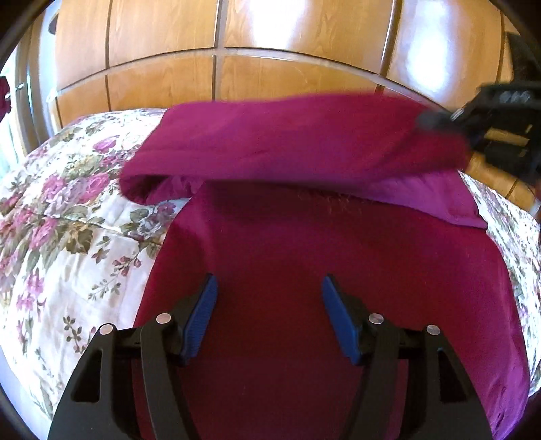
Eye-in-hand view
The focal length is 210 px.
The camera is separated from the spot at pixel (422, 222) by 16.2 cm.
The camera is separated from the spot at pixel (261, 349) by 9.0 cm.
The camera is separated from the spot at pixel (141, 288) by 10.8 cm.
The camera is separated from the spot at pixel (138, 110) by 36.7 cm.
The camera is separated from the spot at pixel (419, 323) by 10.3 cm.
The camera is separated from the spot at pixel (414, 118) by 12.4 cm.
